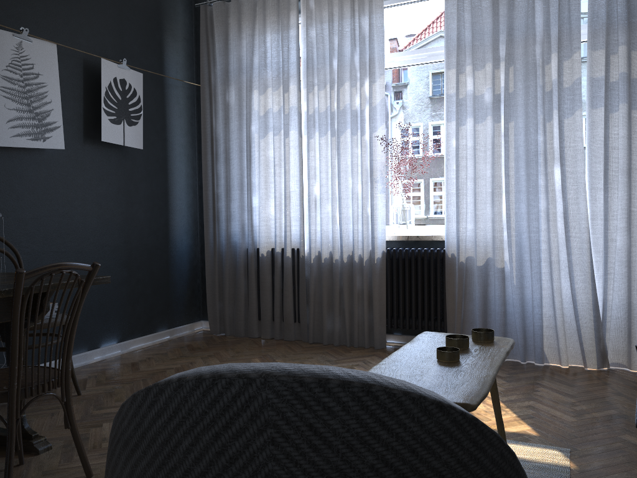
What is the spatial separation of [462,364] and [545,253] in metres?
2.34

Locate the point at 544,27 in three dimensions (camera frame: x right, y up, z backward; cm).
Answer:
(143, 139, -348)

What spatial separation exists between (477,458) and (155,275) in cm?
420

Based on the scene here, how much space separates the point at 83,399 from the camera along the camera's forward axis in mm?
3002

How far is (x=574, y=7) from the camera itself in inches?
136

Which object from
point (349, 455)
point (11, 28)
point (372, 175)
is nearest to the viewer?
point (349, 455)

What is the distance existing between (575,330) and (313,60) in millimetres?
2663

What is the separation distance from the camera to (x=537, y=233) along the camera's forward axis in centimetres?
354

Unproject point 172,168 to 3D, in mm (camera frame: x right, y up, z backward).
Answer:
(-1226, 659, -4615)

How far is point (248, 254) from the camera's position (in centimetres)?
453

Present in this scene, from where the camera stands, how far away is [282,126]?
440 centimetres

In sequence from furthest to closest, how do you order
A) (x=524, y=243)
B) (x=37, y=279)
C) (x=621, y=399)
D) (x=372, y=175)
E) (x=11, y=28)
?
(x=372, y=175)
(x=524, y=243)
(x=11, y=28)
(x=621, y=399)
(x=37, y=279)

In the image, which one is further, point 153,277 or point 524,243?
point 153,277

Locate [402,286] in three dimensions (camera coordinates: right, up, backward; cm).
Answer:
(61, -28, -403)

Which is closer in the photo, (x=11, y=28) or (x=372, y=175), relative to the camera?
(x=11, y=28)

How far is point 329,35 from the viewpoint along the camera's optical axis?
4.10 m

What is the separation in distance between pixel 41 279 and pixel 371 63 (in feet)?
9.58

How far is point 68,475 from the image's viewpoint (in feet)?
6.81

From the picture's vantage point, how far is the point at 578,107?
3464mm

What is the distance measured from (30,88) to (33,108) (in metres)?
0.12

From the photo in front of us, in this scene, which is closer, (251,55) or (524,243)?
(524,243)

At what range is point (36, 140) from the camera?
11.0 ft

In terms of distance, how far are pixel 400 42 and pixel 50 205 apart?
2.82 metres
